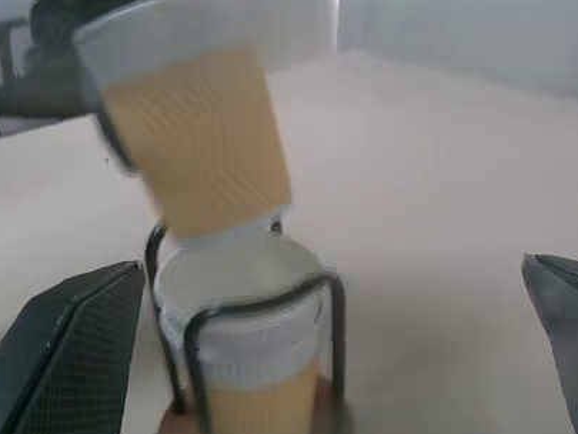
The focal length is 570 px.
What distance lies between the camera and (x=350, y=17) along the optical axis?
1.006 m

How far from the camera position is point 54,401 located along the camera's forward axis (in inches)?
2.59

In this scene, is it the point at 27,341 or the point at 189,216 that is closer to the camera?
the point at 27,341

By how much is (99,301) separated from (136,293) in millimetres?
17

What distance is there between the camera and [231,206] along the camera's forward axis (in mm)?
211

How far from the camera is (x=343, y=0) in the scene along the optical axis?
39.52 inches

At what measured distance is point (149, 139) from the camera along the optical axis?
0.650 feet

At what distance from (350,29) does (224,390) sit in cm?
89.6

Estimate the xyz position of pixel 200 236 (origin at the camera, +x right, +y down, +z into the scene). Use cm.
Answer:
(-3.4, 0.7, 21.5)

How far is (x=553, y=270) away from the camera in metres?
0.093

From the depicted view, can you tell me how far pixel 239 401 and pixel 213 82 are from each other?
127 millimetres

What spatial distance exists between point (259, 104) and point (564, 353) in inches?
5.68

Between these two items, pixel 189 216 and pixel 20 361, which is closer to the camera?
pixel 20 361

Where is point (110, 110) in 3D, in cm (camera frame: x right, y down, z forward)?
(-6.2, -3.7, 19.7)

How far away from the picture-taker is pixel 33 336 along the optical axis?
7.0cm

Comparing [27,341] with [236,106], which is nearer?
[27,341]

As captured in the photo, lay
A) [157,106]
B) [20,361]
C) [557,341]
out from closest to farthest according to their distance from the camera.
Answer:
[20,361] → [557,341] → [157,106]

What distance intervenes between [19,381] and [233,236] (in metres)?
0.155

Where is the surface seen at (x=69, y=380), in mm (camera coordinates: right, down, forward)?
(-27, 20, 70)

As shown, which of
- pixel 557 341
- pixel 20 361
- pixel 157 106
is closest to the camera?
pixel 20 361

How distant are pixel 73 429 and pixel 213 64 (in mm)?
144

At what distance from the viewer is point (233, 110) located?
0.655ft

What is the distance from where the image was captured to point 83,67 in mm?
216
